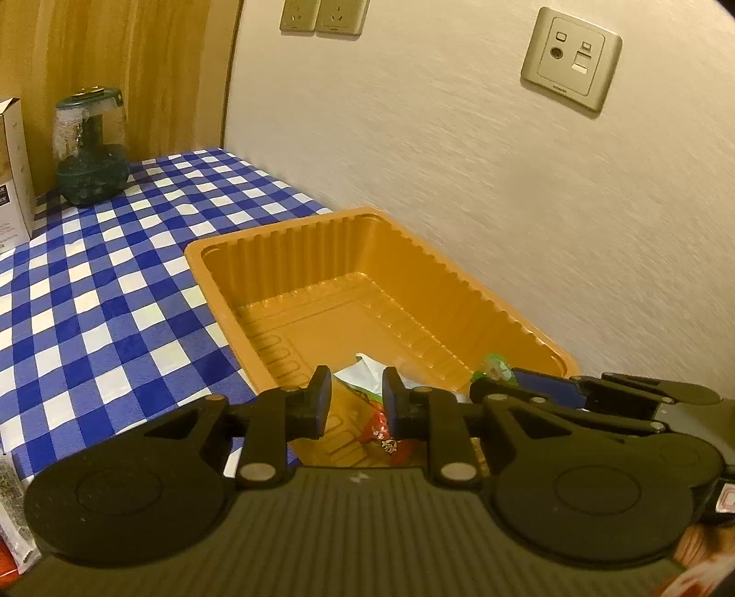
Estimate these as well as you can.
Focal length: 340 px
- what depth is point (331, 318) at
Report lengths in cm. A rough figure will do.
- 32 cm.
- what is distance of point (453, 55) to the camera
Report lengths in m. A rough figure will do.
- 0.29 m.
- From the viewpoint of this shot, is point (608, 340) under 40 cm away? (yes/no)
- Yes.
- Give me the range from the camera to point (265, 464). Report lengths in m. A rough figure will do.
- 0.06 m.
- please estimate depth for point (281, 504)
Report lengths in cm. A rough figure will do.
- 5 cm.
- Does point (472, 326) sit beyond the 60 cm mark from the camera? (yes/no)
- No.
